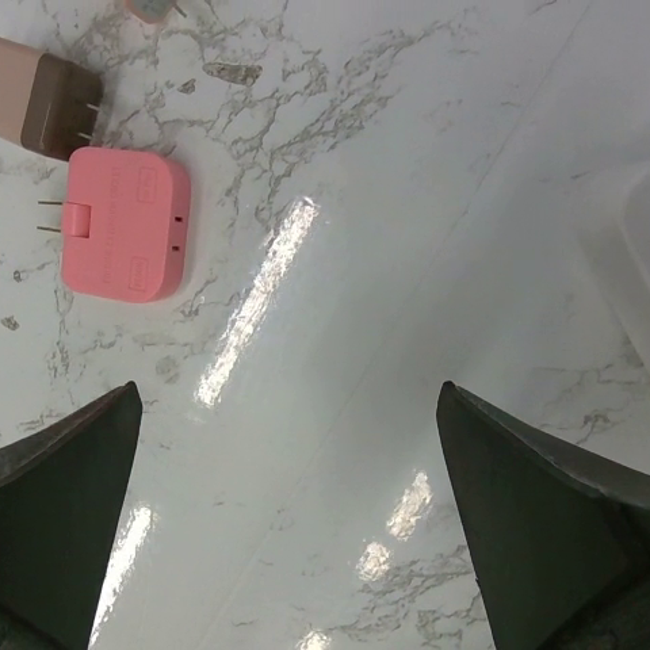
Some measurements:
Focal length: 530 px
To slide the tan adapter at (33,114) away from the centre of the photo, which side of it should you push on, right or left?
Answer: Right
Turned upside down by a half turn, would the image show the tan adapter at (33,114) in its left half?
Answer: No
